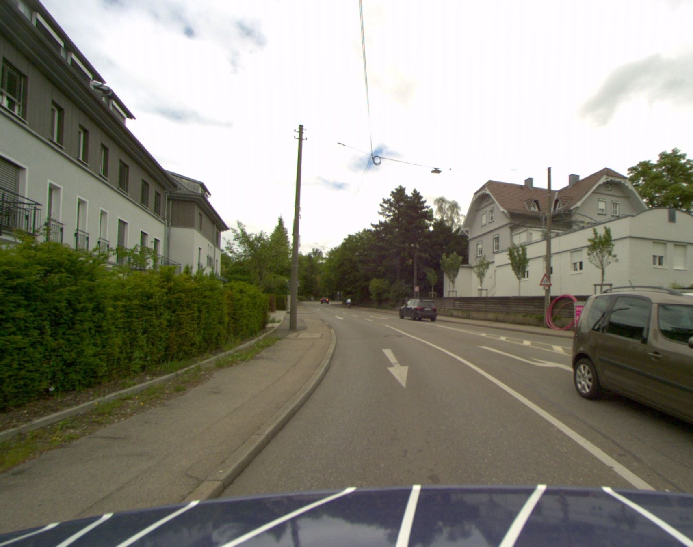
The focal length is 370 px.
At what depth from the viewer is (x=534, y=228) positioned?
105ft

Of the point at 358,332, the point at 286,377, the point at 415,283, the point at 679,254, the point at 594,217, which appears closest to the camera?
the point at 286,377

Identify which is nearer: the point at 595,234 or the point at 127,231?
the point at 595,234

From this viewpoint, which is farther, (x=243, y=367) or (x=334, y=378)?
(x=243, y=367)

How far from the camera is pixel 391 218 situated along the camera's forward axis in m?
54.8

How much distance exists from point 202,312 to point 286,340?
499 centimetres

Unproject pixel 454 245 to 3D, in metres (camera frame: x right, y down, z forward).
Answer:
(15.99, -4.06, 51.97)

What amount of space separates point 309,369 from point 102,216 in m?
16.0

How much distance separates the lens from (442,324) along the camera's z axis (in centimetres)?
2389

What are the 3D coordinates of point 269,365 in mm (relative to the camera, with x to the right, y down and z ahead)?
(-1732, 2226, 9257)

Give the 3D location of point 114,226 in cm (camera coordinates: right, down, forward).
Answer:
(-1080, -217, 2072)

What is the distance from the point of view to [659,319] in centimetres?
357

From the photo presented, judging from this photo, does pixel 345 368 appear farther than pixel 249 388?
Yes

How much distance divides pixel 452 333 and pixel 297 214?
9009 millimetres

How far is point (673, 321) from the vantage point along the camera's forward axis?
343 cm

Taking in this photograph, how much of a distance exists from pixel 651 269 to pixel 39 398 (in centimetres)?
2615

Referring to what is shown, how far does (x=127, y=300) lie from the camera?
6901mm

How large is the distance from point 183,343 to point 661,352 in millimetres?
8274

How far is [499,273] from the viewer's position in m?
33.9

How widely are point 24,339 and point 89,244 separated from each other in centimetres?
1510

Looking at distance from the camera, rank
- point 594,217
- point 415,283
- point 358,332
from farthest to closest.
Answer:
1. point 415,283
2. point 594,217
3. point 358,332

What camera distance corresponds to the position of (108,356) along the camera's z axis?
6214mm

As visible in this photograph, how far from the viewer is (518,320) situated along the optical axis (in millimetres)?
22430
